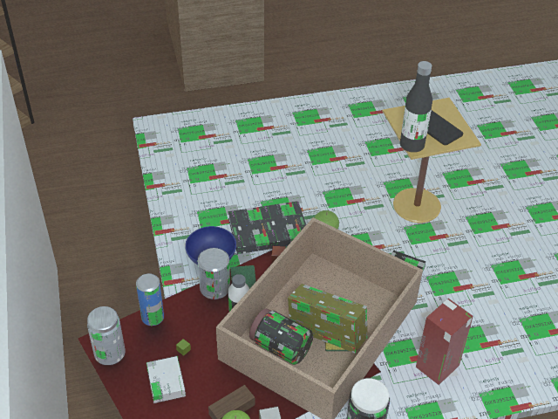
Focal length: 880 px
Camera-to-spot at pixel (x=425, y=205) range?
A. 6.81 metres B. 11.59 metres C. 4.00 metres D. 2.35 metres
D
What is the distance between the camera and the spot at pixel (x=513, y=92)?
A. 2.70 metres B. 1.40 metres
A
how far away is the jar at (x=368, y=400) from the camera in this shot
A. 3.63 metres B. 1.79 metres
B
